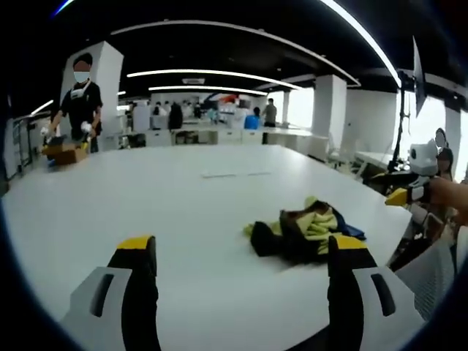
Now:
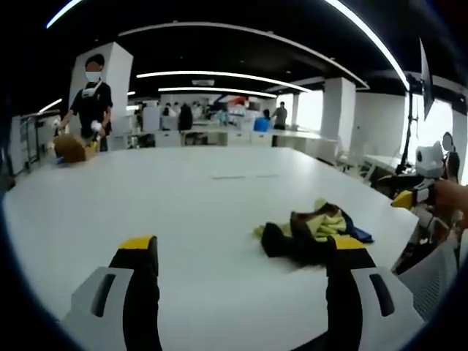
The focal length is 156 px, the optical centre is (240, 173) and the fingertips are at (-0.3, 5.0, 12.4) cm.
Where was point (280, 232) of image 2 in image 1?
[269, 230]
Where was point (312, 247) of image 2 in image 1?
[303, 245]
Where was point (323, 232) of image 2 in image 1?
[314, 231]
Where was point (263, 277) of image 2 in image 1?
[254, 277]
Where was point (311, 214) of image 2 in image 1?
[301, 212]
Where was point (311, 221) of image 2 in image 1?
[301, 220]
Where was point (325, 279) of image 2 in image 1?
[326, 279]
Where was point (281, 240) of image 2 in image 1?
[271, 238]
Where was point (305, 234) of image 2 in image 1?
[295, 233]
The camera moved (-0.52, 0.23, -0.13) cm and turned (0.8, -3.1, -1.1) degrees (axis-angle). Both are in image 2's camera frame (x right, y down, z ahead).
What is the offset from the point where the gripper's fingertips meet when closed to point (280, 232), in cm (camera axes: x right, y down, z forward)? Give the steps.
Match in image 1: (269, 230)
Lens distortion: small
Without the rotation = (269, 230) rotated by (-0.8, 3.1, 1.1) degrees = (277, 234)
Parallax in x = 277 - 280 = -3 px, too small to triangulate
Estimated depth ≈ 27.0 cm
Right of the camera ≈ 7.4 cm
Down from the camera ≈ 11.1 cm
Offset = (right, down, depth) - fingertips = (7.4, 11.1, 27.0) - (-0.3, 5.0, 12.4) = (7.7, 6.1, 14.6) cm
Between the fingers? no
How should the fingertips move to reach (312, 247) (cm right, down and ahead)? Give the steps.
Match in image 1: (303, 245)
Lens distortion: too large to triangulate
Estimated depth ≈ 23.9 cm
Right of the camera ≈ 13.1 cm
Down from the camera ≈ 13.6 cm
Offset = (right, down, depth) - fingertips = (13.1, 13.6, 23.9) - (-0.3, 5.0, 12.4) = (13.4, 8.6, 11.5) cm
Between the fingers? no
